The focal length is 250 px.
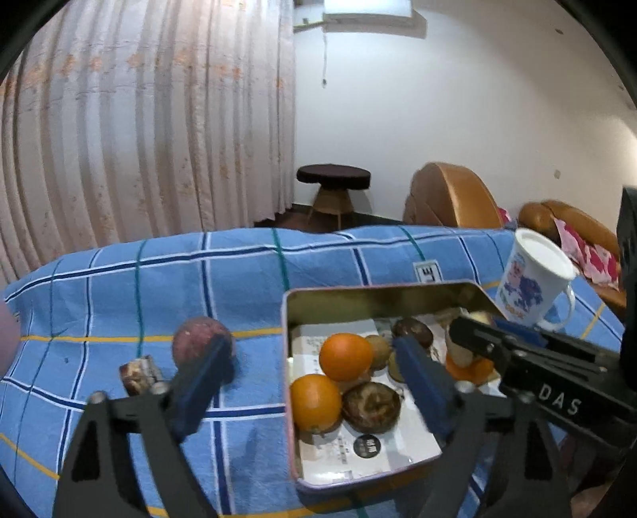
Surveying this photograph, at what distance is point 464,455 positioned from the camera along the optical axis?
0.129ft

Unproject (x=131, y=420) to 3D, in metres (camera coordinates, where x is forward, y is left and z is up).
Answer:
(0.051, 0.058, -0.048)

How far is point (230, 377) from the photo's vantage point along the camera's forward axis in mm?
176

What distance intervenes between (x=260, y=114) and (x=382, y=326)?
6.254 feet

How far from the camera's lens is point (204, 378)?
77 mm

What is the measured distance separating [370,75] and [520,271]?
2.346m

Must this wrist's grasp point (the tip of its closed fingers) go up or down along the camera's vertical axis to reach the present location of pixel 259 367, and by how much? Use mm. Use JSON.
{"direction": "down", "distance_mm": 43}

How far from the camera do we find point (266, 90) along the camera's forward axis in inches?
59.32

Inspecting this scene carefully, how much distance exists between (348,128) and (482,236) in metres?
2.164

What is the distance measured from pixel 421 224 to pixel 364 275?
1.446m

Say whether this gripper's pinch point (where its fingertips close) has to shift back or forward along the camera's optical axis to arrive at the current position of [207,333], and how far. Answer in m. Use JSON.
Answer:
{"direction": "forward", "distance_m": 0.029}

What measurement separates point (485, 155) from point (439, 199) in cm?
137.1

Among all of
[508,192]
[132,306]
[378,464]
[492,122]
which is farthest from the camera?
[508,192]

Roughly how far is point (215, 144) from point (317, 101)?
127.1 centimetres

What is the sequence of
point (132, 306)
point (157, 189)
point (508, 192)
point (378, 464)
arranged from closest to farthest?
point (378, 464) → point (132, 306) → point (157, 189) → point (508, 192)

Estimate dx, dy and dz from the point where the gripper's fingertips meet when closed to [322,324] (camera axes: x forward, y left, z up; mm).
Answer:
(96, -11, -14)

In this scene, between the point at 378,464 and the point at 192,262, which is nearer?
the point at 378,464

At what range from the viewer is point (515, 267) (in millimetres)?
208

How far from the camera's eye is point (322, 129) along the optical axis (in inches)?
81.51

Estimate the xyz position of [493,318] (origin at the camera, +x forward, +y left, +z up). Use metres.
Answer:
(0.147, -0.140, -0.035)

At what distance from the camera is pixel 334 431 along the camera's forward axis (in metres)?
0.142

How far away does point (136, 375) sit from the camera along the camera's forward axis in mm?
132

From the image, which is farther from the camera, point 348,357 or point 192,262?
point 192,262

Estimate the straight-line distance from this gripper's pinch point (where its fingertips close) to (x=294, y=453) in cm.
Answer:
6.5

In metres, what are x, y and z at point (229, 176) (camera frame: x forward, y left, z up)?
(1.447, 0.537, 0.628)

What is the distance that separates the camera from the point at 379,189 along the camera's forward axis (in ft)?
7.427
